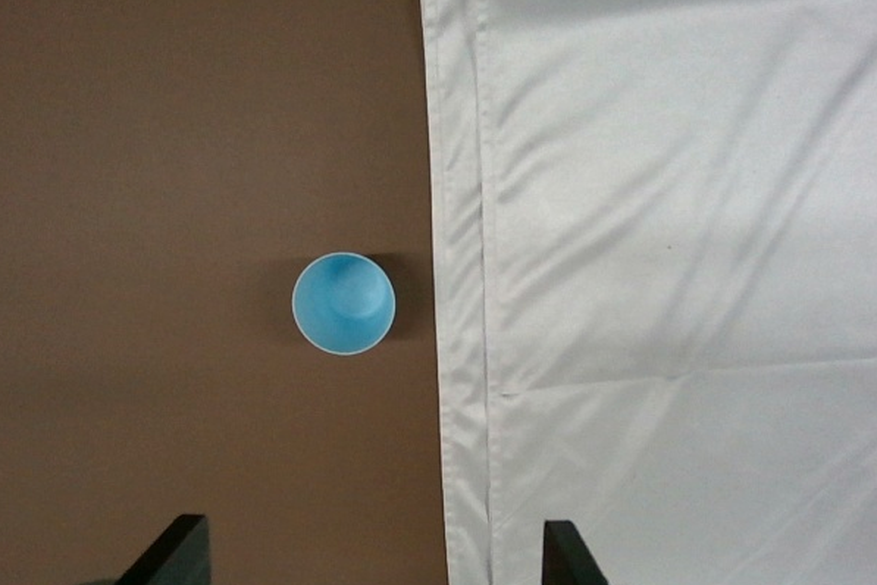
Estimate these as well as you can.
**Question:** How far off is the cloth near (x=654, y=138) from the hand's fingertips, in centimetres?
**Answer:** 43.2 centimetres

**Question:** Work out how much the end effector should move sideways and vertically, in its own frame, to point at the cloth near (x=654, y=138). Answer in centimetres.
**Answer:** 21.0 centimetres right / 19.3 centimetres up

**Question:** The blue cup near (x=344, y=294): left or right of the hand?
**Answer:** left

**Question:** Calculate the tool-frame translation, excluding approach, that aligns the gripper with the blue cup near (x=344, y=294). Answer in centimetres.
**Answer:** 5.1 centimetres left / 6.3 centimetres up

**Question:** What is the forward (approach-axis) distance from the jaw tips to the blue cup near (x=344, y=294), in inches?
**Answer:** 13.7 inches

